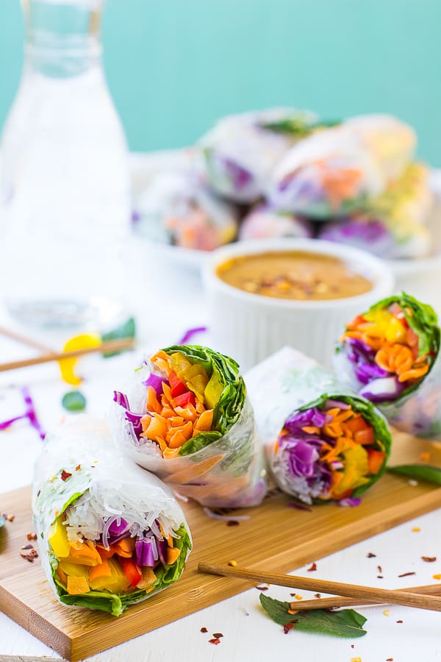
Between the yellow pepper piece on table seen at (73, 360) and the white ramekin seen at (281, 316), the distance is 10.1 centimeters.
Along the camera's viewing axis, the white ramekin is 67.3 centimeters out.
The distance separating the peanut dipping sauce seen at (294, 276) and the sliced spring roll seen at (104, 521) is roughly 24.7 centimeters.
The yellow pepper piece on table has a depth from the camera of 68.9 centimeters.
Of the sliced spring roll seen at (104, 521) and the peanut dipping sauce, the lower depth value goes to the sliced spring roll.
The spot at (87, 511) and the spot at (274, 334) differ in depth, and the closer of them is the spot at (87, 511).
